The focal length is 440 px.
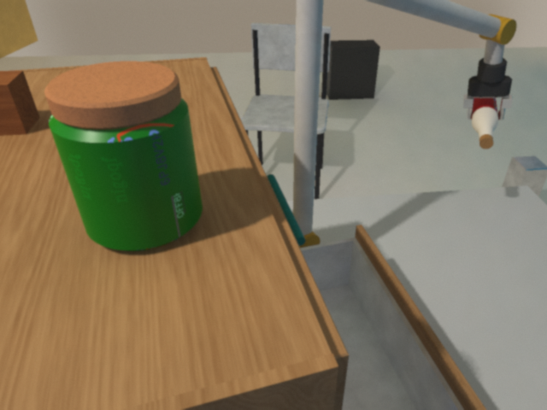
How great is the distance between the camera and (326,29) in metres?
2.263

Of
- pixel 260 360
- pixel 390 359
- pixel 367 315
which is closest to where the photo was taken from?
pixel 260 360

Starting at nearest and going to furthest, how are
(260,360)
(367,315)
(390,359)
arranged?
(260,360)
(390,359)
(367,315)

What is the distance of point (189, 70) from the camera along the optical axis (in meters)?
0.576

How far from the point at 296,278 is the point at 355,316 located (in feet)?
2.126

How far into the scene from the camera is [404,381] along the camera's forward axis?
0.733m

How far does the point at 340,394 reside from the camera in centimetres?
25.4

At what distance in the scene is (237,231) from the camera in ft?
0.997

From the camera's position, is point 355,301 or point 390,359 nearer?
point 390,359

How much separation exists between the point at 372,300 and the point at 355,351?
9.9 cm

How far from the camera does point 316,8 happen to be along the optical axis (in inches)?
24.75

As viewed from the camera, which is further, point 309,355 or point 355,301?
point 355,301

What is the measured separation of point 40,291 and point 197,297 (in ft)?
0.299

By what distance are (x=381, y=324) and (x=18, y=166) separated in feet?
2.078

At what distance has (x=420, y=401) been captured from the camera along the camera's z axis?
0.683 metres

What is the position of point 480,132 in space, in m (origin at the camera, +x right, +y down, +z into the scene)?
(0.482, -0.168, 0.982)

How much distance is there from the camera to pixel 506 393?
733mm

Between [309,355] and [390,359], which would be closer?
[309,355]

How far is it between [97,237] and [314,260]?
0.627 m

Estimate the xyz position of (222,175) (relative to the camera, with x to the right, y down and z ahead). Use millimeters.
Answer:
(-41, -24, 364)

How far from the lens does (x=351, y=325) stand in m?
0.851

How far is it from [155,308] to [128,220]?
56mm

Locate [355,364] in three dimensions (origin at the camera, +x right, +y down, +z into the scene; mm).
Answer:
(148, 289, 781)
